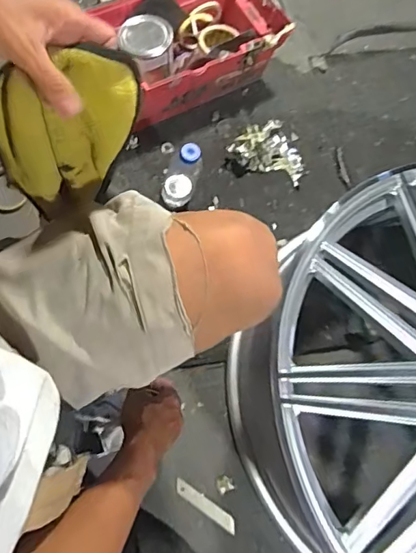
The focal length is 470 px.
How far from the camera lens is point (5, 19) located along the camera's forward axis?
0.282m

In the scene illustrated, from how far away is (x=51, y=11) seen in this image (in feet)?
1.034

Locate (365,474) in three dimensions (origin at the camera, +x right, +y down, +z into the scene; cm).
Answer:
(21.9, 27.2, 83.5)

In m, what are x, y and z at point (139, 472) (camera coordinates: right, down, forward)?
(-0.080, 0.191, 0.541)

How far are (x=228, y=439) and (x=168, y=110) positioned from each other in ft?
1.908

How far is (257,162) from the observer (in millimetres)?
916

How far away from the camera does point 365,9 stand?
1.041m

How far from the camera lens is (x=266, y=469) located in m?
0.806

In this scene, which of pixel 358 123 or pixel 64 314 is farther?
pixel 358 123

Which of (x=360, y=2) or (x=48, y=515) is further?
(x=360, y=2)

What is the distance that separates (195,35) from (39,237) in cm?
67.1

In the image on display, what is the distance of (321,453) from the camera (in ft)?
2.768

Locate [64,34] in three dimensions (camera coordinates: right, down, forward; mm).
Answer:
(-114, -195, 330)

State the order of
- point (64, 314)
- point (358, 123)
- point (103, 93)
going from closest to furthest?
point (103, 93) → point (64, 314) → point (358, 123)

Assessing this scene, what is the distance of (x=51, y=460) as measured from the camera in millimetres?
449

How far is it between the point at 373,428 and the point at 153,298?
1.876 ft

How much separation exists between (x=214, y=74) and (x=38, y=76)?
0.580m

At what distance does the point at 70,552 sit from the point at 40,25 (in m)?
0.428

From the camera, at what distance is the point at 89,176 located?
1.641ft

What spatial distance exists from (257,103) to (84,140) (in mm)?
623

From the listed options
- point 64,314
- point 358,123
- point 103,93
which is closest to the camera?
point 103,93

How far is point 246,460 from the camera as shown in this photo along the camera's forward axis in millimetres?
809
